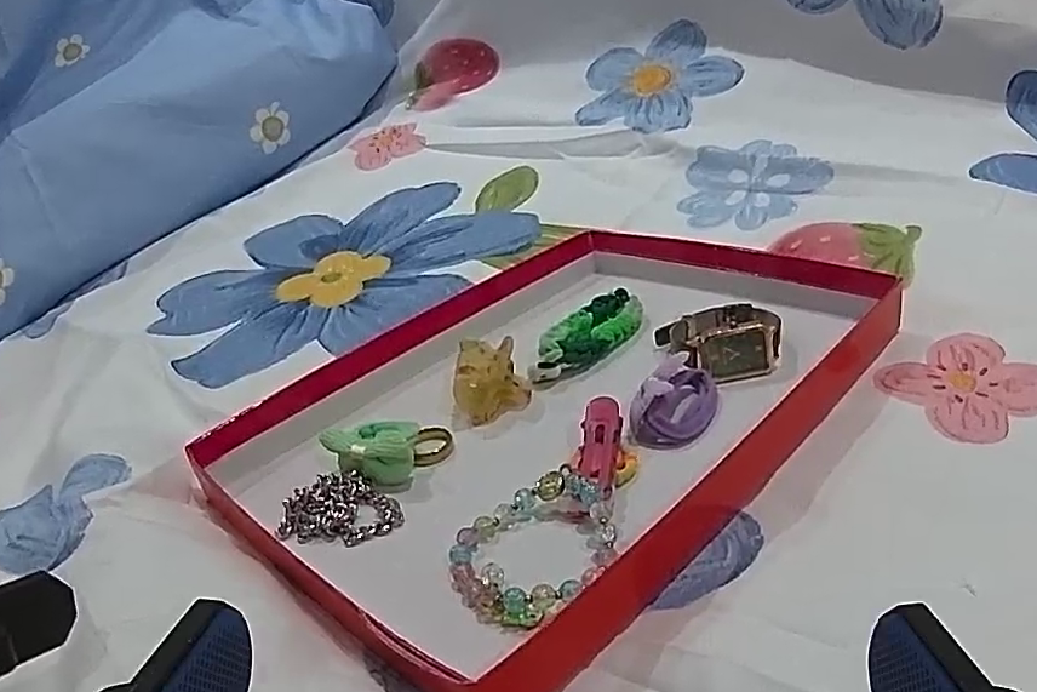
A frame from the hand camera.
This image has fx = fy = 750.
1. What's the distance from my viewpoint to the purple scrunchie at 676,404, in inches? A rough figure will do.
12 inches, roughly.
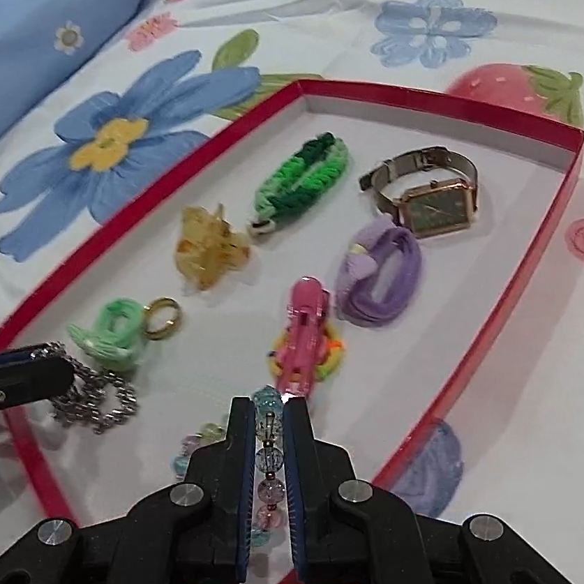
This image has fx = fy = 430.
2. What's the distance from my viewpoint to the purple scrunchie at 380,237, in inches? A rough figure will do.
7 inches, roughly.
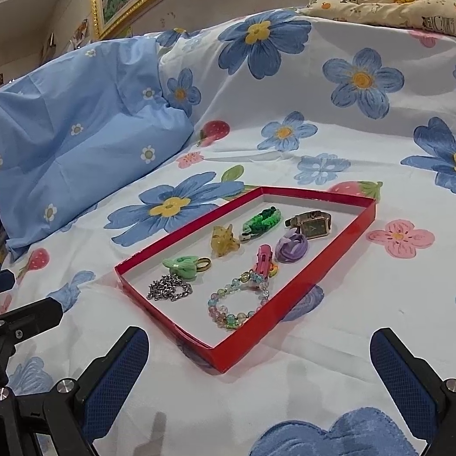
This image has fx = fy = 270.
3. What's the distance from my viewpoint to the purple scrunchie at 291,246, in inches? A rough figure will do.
12 inches, roughly.
